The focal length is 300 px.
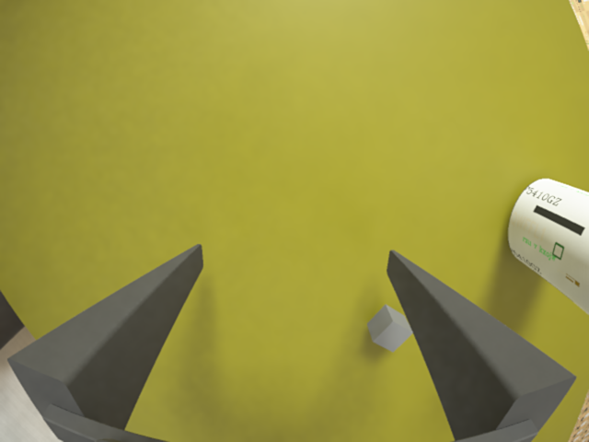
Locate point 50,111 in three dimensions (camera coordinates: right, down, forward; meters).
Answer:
(-0.175, -0.078, 0.158)

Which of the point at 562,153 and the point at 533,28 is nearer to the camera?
the point at 533,28

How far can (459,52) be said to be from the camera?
148mm

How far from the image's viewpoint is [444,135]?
165 millimetres

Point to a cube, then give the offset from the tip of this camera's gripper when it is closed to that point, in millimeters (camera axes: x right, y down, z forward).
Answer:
[389,328], offset (62, 49, 17)

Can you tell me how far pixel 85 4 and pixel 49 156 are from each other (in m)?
0.112

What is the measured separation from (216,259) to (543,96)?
0.258 meters

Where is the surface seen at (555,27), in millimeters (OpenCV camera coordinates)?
(196, -145, 134)

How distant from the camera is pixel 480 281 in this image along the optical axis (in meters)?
0.197

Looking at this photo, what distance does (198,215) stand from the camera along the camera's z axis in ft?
0.596

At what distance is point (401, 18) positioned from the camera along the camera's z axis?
0.143 metres

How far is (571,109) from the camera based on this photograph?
153 millimetres

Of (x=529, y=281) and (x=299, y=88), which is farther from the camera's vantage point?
(x=529, y=281)

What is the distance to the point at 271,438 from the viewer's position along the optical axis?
0.256 metres

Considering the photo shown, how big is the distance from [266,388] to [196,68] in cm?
24.3

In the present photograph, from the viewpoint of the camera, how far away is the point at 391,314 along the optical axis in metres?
0.191

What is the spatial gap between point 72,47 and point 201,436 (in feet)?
1.220

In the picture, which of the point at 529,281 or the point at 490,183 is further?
the point at 529,281
